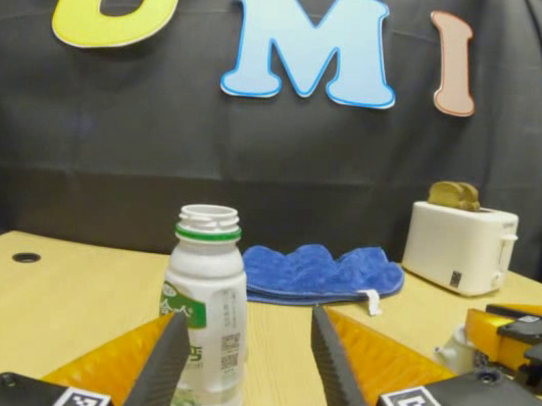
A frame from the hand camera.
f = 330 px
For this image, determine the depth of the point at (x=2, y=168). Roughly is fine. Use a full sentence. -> The point at (x=2, y=168) appears at a camera distance of 579 mm.
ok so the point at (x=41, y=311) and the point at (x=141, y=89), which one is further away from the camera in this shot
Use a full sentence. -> From the camera's viewpoint, the farther of the point at (x=41, y=311) and the point at (x=141, y=89) is the point at (x=141, y=89).
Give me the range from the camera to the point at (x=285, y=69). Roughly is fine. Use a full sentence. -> The range from the camera to the point at (x=285, y=69) is 635 mm.
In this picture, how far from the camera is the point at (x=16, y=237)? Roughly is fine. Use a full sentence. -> From where the picture was taken, the point at (x=16, y=237) is about 596 mm away.
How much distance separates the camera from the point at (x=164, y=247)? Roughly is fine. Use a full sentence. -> Measured from the camera, the point at (x=164, y=247) is 654 mm away.
